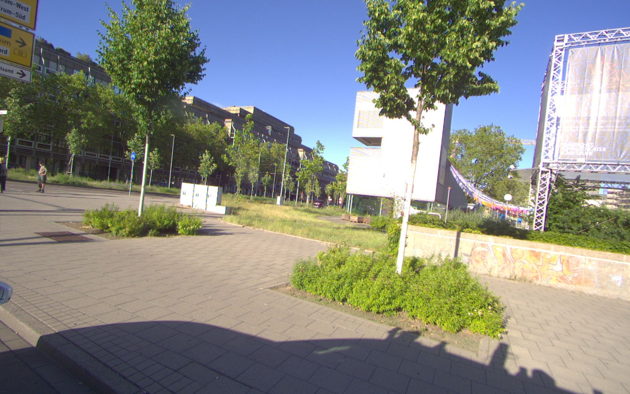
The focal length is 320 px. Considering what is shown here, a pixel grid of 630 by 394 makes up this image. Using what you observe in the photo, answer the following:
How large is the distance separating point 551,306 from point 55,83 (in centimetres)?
6234

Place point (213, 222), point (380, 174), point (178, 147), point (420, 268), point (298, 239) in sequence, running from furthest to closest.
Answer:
point (178, 147) → point (380, 174) → point (213, 222) → point (298, 239) → point (420, 268)

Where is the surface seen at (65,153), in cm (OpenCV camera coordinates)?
(-4571, -919, 5899)

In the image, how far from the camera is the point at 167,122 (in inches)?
354

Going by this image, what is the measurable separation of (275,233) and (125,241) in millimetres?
4933

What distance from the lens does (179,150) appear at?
67.6 meters

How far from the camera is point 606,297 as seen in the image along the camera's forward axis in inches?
270

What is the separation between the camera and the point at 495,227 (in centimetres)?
1311

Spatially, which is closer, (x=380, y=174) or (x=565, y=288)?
(x=565, y=288)

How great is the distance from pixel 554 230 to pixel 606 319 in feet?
33.5

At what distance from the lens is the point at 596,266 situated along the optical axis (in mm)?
6958

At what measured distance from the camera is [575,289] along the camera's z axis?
712cm

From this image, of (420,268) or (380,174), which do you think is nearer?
(420,268)

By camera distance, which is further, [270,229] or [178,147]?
[178,147]

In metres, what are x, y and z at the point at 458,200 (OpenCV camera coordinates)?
(20.67, -0.77, 47.24)

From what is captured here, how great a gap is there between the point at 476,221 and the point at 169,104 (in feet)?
43.7

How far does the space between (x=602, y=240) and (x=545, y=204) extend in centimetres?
295

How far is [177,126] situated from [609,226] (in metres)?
15.7

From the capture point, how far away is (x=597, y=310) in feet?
18.7

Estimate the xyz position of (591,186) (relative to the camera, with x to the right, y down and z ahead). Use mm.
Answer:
(13709, -957, 16160)

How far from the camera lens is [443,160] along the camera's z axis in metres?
32.7

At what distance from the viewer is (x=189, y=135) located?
69664 millimetres

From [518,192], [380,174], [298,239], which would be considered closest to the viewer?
[298,239]
